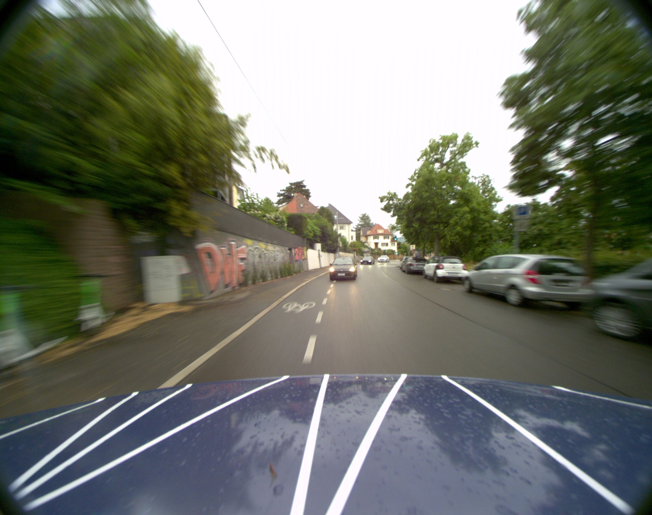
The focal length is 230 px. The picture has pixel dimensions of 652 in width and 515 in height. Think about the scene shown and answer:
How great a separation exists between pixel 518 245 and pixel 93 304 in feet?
74.8

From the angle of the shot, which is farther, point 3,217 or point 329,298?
point 329,298

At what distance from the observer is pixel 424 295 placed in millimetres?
8911

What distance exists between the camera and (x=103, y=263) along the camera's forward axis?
5.67 m

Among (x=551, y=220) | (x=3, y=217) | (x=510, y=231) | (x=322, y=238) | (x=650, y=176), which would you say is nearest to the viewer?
(x=3, y=217)

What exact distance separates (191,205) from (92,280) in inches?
128

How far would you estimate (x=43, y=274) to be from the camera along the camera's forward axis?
4.44m

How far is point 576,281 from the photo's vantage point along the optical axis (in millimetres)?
6154

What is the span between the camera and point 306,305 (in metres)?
7.91

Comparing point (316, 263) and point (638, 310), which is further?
point (316, 263)

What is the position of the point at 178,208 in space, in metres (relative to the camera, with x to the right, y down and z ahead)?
(-4.56, -1.58, 7.01)

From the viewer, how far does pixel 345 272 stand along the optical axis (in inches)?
590

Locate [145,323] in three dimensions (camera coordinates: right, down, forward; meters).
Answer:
(-4.42, 1.53, 5.56)

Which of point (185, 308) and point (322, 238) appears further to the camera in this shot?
point (322, 238)

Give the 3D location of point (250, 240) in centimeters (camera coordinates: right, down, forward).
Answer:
(-394, -99, 1175)

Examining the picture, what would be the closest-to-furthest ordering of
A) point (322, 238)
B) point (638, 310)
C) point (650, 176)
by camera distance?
point (638, 310), point (650, 176), point (322, 238)

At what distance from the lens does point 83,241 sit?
16.5ft

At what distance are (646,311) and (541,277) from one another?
2641 mm

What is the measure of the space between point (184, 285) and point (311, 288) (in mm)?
5993

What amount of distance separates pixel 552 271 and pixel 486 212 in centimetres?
1395

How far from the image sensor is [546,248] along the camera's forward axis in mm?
15320

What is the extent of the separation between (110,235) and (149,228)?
3.37 feet

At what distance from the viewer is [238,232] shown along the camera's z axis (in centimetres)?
1053
